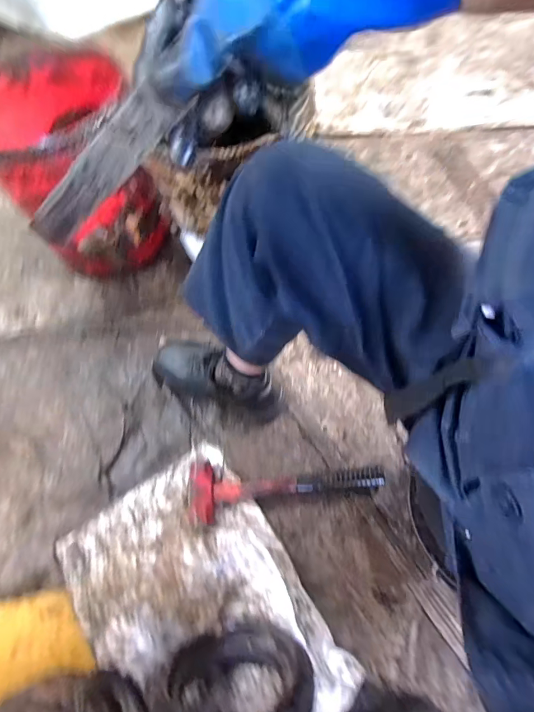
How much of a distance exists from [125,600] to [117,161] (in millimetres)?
600

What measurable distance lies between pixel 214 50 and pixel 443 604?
0.720 m

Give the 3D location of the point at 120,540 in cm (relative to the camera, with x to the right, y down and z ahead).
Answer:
(-23.3, 29.3, 65.4)

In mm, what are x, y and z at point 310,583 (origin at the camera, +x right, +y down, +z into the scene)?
(68, 355, 643)

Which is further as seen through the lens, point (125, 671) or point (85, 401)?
point (85, 401)

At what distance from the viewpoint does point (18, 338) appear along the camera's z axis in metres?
0.873

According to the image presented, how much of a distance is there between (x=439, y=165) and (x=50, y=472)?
105.3 centimetres

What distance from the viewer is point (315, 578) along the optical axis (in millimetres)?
646

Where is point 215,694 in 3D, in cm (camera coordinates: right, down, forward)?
(-7.3, 47.9, 58.3)

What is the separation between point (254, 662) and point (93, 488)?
38.3 cm

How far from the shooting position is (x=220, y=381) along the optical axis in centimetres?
70.4

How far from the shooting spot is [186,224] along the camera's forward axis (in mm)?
791

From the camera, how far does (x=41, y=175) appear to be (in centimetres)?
68.3

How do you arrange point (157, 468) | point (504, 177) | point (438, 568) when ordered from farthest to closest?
point (504, 177) > point (157, 468) > point (438, 568)

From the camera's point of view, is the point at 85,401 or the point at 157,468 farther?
the point at 85,401

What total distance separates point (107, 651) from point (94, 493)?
0.785ft

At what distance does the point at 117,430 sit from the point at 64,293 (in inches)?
14.94

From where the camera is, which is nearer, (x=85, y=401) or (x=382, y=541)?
(x=382, y=541)

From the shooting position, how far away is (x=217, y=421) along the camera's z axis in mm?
770

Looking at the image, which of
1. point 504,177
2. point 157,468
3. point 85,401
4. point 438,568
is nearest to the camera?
point 438,568

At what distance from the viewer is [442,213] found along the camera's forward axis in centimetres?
94.5

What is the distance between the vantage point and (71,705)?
502 millimetres

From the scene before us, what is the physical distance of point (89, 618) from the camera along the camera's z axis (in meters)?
0.615
